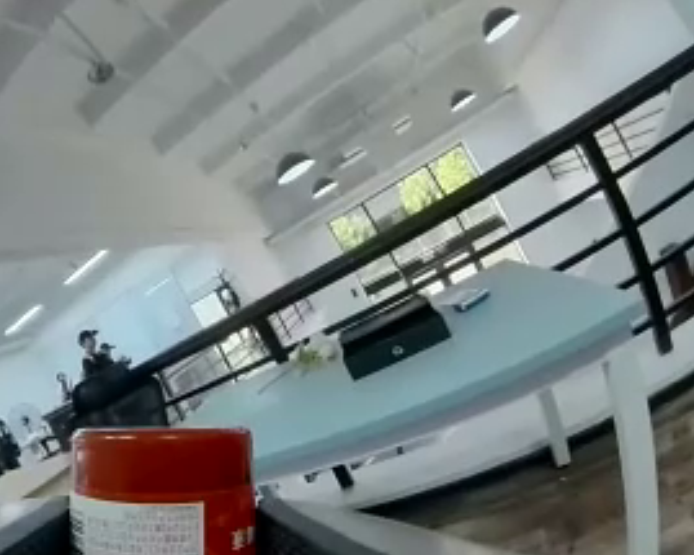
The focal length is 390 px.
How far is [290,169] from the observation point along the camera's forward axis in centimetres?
469.3

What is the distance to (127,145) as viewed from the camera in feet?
13.089

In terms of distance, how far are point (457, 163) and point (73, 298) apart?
22.191ft

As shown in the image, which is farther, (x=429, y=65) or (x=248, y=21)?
(x=429, y=65)

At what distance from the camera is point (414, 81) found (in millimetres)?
6679

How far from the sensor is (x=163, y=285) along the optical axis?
5392mm

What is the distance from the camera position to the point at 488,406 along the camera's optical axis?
65.4cm

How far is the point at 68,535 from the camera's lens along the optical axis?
0.062 metres

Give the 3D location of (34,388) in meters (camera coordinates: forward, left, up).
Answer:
(4.196, 4.345, -1.639)

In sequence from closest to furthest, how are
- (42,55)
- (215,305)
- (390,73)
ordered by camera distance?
(42,55) → (215,305) → (390,73)

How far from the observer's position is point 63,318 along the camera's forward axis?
4.743 metres

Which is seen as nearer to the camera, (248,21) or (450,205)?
(450,205)

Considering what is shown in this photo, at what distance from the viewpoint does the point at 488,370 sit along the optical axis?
66.1 centimetres

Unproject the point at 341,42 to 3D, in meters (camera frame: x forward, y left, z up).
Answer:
(5.104, -0.131, 3.134)

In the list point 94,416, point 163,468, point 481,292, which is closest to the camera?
point 163,468

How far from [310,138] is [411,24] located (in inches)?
93.37

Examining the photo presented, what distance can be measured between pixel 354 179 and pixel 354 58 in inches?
87.98

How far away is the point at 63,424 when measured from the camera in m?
1.447

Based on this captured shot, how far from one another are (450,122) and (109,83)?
558.8cm

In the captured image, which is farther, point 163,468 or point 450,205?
point 450,205

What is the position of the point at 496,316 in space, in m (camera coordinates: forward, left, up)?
(0.878, -0.319, -0.077)

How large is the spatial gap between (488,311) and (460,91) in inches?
268.63

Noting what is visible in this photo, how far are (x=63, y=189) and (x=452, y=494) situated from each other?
3451mm
